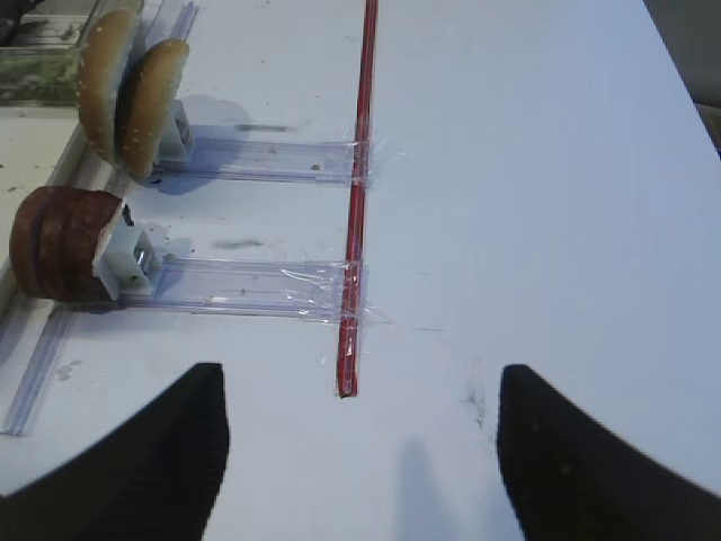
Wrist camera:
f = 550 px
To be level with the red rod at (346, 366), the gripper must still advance 164 millimeters.
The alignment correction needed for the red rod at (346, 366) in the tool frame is 8 millimeters left and 98 millimeters down.
